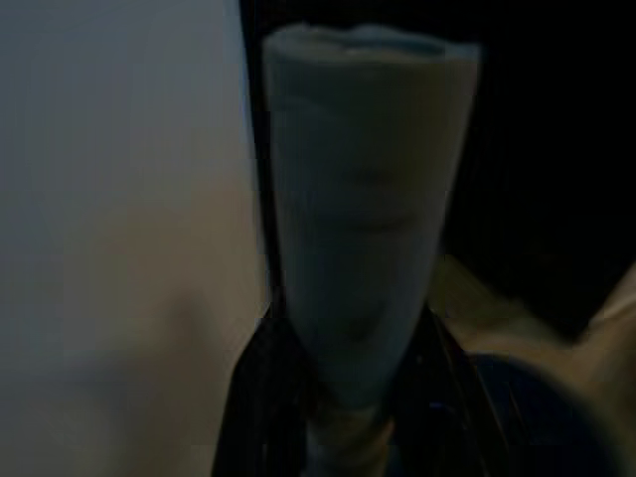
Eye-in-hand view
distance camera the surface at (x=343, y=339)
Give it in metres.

Maybe 0.067 metres.

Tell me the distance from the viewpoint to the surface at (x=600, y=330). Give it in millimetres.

It's 824 millimetres away.

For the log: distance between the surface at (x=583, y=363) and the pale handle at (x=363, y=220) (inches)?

Just about 37.5 inches.

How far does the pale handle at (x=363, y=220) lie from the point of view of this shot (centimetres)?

5.6 centimetres.

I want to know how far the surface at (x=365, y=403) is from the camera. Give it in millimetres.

I'd estimate 76 millimetres.

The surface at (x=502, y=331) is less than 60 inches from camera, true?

Yes.

